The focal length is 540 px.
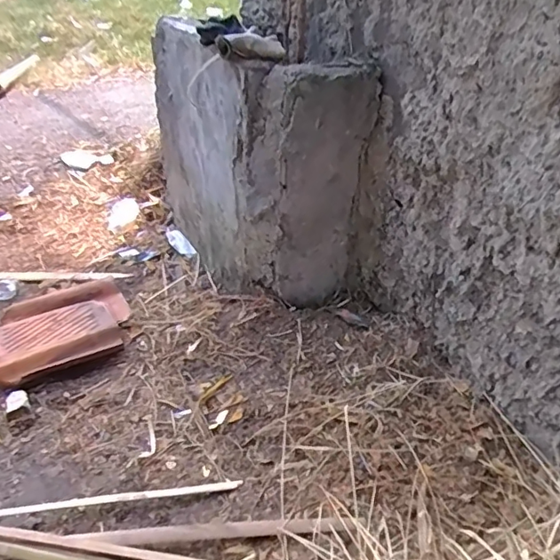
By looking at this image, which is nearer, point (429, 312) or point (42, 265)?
point (429, 312)

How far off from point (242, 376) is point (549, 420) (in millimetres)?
601

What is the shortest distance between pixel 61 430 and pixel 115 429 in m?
0.114

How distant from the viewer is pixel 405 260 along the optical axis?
117.6 cm

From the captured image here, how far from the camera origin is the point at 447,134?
980 millimetres

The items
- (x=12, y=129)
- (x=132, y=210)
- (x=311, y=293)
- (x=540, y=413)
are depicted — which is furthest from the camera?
(x=12, y=129)

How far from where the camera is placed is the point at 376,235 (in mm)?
1243

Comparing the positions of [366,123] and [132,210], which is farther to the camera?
[132,210]

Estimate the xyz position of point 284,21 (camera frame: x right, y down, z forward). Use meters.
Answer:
(0.010, -0.621, 1.288)

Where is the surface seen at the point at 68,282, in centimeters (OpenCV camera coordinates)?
(-59.8, 0.6, 150.9)

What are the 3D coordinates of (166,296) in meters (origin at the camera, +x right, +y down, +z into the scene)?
(-0.297, 0.043, 1.402)

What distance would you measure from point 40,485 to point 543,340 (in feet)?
3.091

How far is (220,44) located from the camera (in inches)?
43.25

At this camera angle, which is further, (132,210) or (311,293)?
(132,210)

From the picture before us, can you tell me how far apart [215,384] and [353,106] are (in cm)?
65.2

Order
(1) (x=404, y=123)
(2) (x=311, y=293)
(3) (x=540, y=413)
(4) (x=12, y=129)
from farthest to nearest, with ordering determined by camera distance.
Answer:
(4) (x=12, y=129), (2) (x=311, y=293), (1) (x=404, y=123), (3) (x=540, y=413)

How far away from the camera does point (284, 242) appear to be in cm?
120.6

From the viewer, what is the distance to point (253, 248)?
1249 mm

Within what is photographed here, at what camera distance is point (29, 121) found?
93.37 inches

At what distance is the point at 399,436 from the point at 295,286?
0.432m

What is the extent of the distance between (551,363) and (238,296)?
2.345 feet

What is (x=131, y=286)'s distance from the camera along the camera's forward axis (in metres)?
1.478

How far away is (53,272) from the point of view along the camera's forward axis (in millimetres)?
1542
